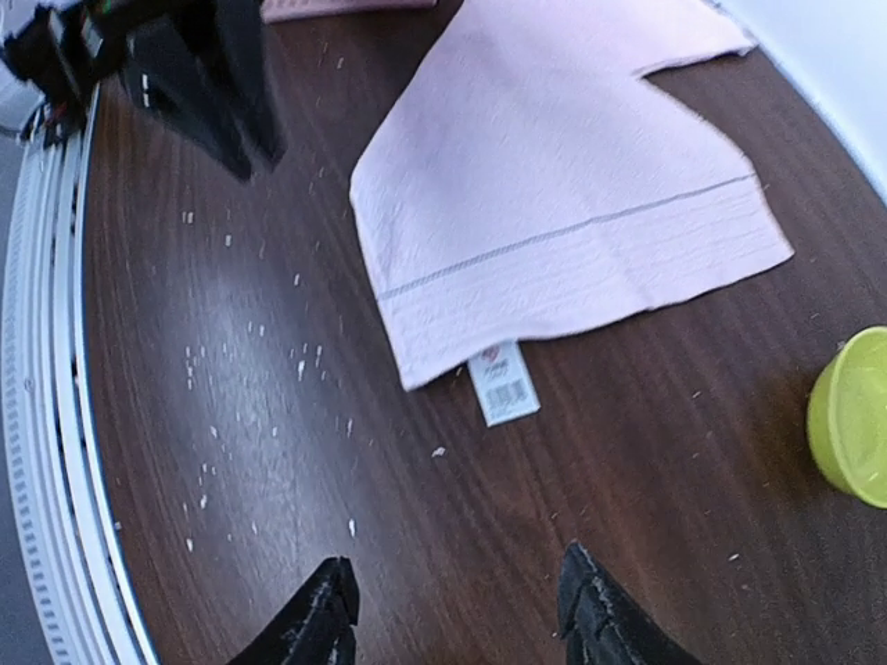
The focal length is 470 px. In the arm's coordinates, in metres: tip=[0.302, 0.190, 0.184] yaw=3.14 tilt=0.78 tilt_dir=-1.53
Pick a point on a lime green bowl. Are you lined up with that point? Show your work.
Lime green bowl: at (848, 401)
Spot straight below the gripper: (471, 532)
Gap right in the image ≈ 0.261 m
Gap up in the image ≈ 0.053 m
Image right, in the arm's axes = (cos(yaw), sin(yaw)) = (cos(3.14), sin(3.14)) = (-1.000, 0.002)
Image up, in the arm's axes = (-sin(yaw), cos(yaw)) = (-0.002, -1.000)
Move = gap right × image right + gap up × image up = 0.261 × (-1.000, 0.002) + 0.053 × (-0.002, -1.000) = (-0.261, -0.052) m
Goal = tip + move = (0.302, 0.190) + (-0.261, -0.052) = (0.041, 0.138) m
Length of the move = √((-0.261)² + (-0.052)²) = 0.266 m
Lined up (within 0.02 m)? 0.266 ≥ 0.02, so no
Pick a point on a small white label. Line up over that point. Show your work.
Small white label: at (501, 377)
Spot straight below the gripper: (471, 532)
Gap right in the image ≈ 0.020 m
Gap up in the image ≈ 0.090 m
Image right, in the arm's axes = (cos(yaw), sin(yaw)) = (cos(3.14), sin(3.14)) = (-1.000, 0.002)
Image up, in the arm's axes = (-sin(yaw), cos(yaw)) = (-0.002, -1.000)
Move = gap right × image right + gap up × image up = 0.020 × (-1.000, 0.002) + 0.090 × (-0.002, -1.000) = (-0.020, -0.090) m
Goal = tip + move = (0.302, 0.190) + (-0.020, -0.090) = (0.282, 0.100) m
Length of the move = √((-0.020)² + (-0.090)²) = 0.092 m
Already lined up (within 0.02 m)? 0.092 ≥ 0.02, so no
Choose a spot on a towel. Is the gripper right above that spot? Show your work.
Towel: at (541, 197)
Spot straight below the gripper: (471, 532)
Gap right in the image ≈ 0.055 m
Gap up in the image ≈ 0.213 m
Image right, in the arm's axes = (cos(yaw), sin(yaw)) = (cos(3.14), sin(3.14)) = (-1.000, 0.002)
Image up, in the arm's axes = (-sin(yaw), cos(yaw)) = (-0.002, -1.000)
Move = gap right × image right + gap up × image up = 0.055 × (-1.000, 0.002) + 0.213 × (-0.002, -1.000) = (-0.055, -0.213) m
Goal = tip + move = (0.302, 0.190) + (-0.055, -0.213) = (0.247, -0.023) m
Length of the move = √((-0.055)² + (-0.213)²) = 0.220 m
Lined up (within 0.02 m)? 0.220 ≥ 0.02, so no
